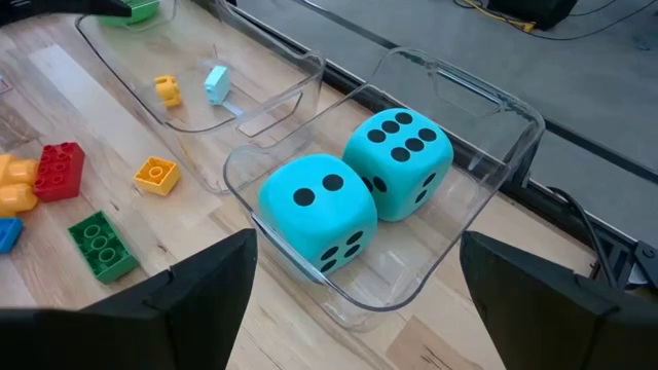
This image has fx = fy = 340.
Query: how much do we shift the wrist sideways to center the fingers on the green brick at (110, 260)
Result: left: 20.4 centimetres
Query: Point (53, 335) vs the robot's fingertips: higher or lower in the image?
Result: lower
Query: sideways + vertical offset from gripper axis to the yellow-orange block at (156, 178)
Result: left: 19.2 centimetres, down: 5.9 centimetres
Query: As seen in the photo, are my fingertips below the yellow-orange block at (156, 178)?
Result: yes
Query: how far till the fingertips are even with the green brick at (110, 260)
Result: 15.4 centimetres
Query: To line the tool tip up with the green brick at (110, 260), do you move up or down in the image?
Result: down
